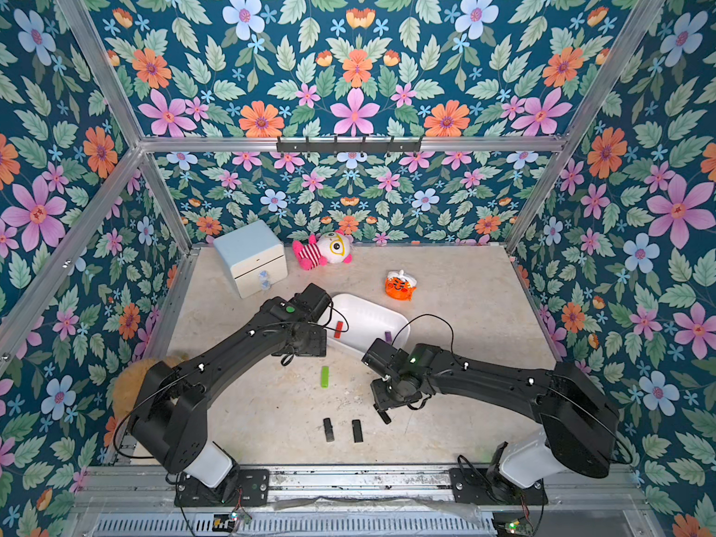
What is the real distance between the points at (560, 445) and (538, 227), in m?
0.861
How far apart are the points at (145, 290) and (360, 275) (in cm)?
67.8
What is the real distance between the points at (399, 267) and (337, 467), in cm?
65.0
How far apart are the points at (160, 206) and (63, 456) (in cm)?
71.5
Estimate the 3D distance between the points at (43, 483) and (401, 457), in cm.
74.1
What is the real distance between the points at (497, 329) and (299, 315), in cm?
69.4
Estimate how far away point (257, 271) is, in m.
1.030
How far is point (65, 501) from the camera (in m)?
0.719
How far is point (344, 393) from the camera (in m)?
0.896
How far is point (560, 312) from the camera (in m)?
1.012
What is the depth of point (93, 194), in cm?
79.5
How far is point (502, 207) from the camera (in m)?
1.142
